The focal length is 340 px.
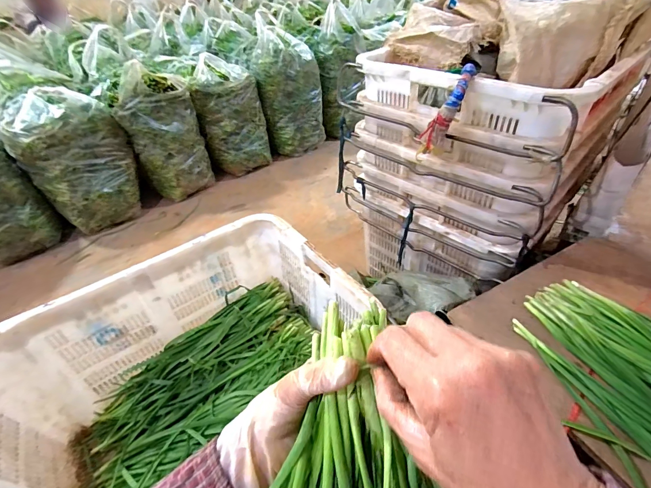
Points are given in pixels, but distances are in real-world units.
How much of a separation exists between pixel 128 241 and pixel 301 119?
3.241ft

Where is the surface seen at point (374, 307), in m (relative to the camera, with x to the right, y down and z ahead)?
(0.042, 0.053, 0.281)

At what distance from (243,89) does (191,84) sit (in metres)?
0.230

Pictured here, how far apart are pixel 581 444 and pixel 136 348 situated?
0.852m

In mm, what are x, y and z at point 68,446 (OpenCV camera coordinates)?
(-583, 461, 764)

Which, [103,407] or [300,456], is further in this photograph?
[103,407]

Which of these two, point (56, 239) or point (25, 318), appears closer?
point (25, 318)

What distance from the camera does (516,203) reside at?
654mm

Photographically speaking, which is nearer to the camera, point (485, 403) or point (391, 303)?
point (485, 403)

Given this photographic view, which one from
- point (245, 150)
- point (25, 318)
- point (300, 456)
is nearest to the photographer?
point (300, 456)

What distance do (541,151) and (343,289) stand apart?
41.4 centimetres

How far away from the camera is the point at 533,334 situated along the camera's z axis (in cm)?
50.3

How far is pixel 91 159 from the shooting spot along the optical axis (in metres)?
1.317

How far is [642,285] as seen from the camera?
60.0cm

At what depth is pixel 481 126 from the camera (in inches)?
24.22

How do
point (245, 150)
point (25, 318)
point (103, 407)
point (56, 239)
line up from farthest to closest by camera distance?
point (245, 150) → point (56, 239) → point (103, 407) → point (25, 318)

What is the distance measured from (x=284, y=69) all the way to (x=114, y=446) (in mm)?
1547

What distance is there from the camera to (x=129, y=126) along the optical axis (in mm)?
1309

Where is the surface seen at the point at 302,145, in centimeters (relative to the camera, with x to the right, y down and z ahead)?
(-12.0, -52.2, 179.1)

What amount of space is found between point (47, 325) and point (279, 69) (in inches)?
54.07

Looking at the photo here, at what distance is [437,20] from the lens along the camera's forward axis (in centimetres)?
77.0

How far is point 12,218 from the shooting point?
1.252 m

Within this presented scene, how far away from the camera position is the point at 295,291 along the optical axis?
2.932 ft
